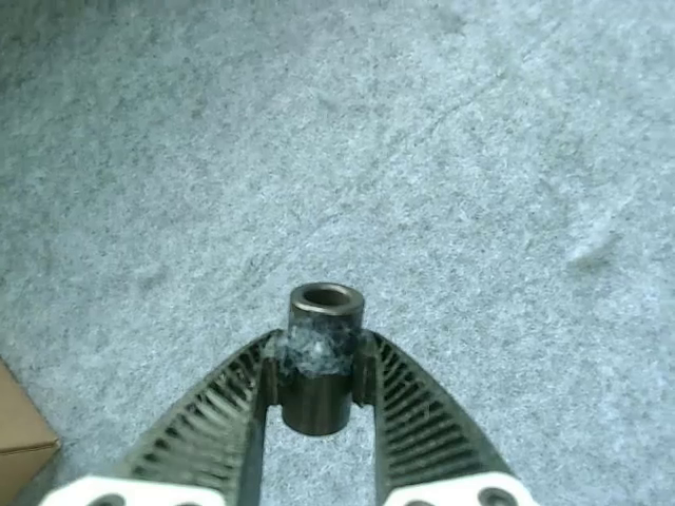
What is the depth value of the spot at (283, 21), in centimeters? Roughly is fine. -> Maybe 27 centimeters.
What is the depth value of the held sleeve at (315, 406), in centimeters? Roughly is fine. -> Maybe 11 centimeters.
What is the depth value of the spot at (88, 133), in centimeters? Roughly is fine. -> Maybe 27 centimeters.
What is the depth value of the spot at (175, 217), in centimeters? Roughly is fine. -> Maybe 25 centimeters.
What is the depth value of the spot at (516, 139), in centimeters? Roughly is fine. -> Maybe 22 centimeters.
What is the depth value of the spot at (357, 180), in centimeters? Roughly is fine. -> Maybe 23 centimeters.
